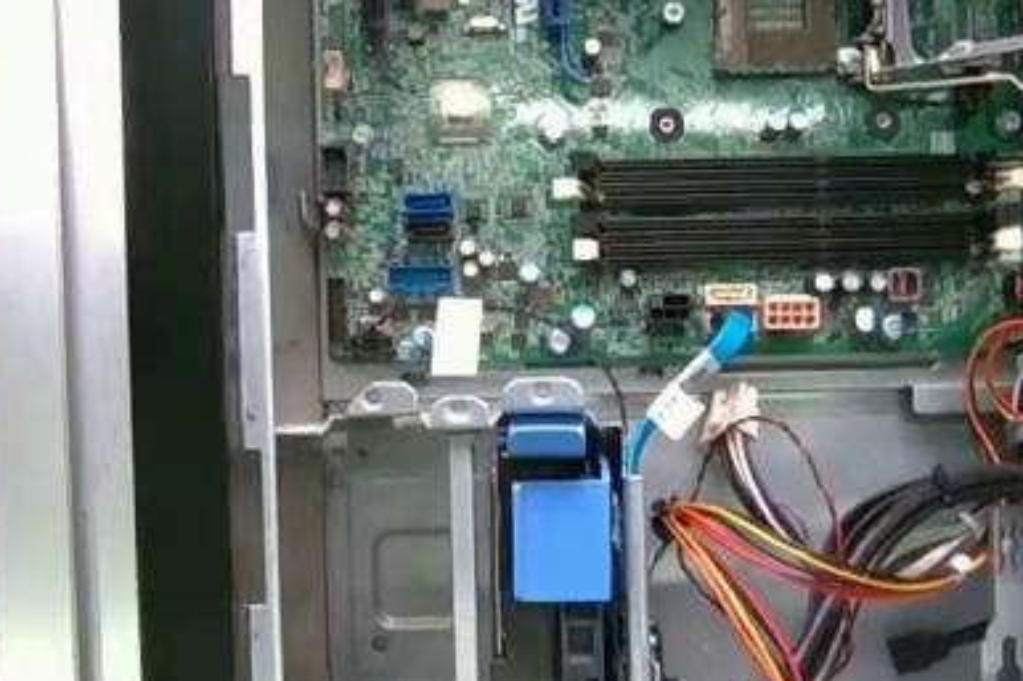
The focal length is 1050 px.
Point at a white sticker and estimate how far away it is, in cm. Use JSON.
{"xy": [457, 356], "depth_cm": 30.1}
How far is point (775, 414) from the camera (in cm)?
37.3
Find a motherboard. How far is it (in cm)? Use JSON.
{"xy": [632, 22], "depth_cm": 36.0}
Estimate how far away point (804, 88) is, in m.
0.36
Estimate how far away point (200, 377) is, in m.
0.21
